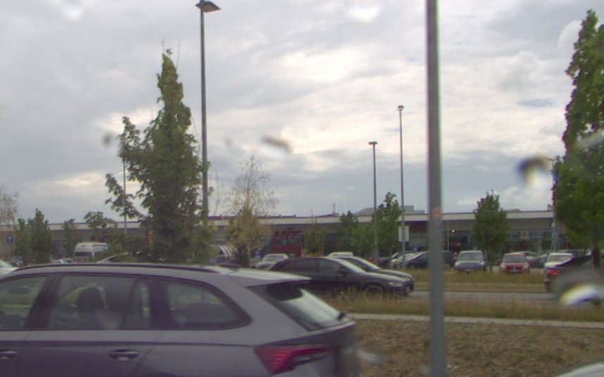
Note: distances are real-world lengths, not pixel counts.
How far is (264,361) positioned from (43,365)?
61.0 inches

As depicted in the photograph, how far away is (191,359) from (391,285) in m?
18.0

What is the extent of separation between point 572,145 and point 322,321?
15.0 meters

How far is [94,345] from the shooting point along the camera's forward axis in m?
4.35

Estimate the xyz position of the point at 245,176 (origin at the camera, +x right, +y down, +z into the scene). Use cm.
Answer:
(-350, -70, 4230)

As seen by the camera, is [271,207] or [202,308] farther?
[271,207]

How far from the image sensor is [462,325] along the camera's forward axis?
14061 mm

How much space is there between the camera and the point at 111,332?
4461mm

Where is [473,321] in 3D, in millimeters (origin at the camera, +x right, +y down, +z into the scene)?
(3551, 2761, 15545)

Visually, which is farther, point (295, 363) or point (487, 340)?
point (487, 340)

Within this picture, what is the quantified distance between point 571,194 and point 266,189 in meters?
26.0

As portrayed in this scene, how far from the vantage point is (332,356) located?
178 inches

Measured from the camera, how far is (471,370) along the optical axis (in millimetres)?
12493

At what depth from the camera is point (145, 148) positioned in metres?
12.0

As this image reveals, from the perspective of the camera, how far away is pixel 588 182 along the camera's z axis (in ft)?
56.7

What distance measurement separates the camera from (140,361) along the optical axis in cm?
426

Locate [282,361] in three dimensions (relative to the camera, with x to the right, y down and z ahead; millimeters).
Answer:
(-119, 1009, 4171)

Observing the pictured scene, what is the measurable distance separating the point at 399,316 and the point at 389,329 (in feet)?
11.1

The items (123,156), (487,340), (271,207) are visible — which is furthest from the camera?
(271,207)

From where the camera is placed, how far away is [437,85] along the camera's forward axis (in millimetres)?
6321

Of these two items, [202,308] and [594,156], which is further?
[594,156]

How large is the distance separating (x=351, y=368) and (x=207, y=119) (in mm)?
12243

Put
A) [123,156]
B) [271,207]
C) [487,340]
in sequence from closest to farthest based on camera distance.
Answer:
[123,156]
[487,340]
[271,207]
